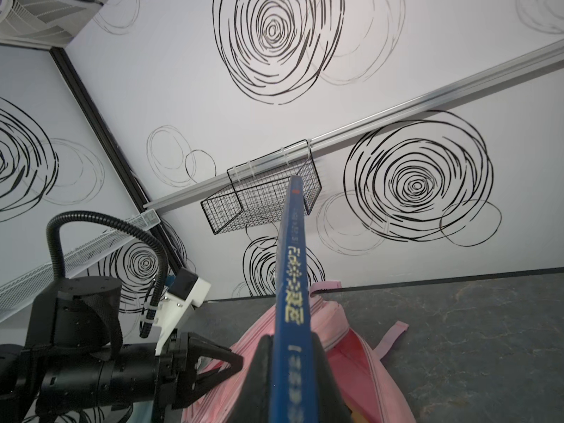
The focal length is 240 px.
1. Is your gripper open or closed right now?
It looks closed or nearly closed, around the thin blue object.
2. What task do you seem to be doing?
Possibly moving a thin blue object into or out of a pink bag.
3. What's the as-the-crow-flies distance from the spot near 292,256 to point 107,47?
36.8in.
4. Estimate depth: the spot near 292,256.
4.1in.
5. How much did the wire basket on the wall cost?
I can't tell its price from a photo.
6. Camera distance of point 107,47?
28.1in.
